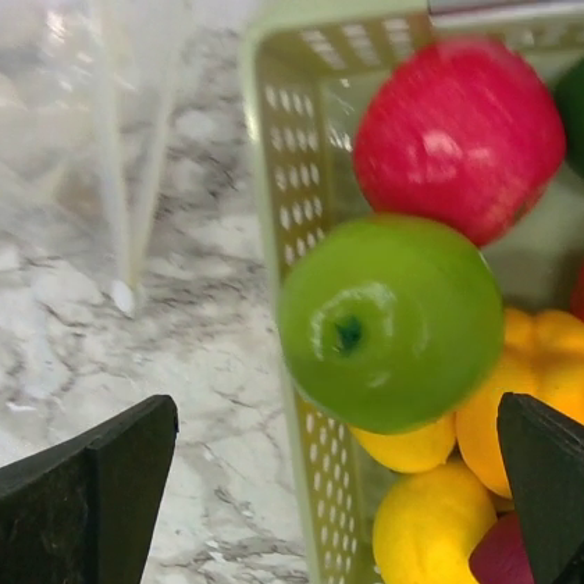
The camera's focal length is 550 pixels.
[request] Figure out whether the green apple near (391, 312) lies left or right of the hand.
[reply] right
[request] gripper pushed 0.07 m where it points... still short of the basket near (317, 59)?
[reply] yes
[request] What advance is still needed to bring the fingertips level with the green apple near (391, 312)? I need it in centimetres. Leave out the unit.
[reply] 2.7
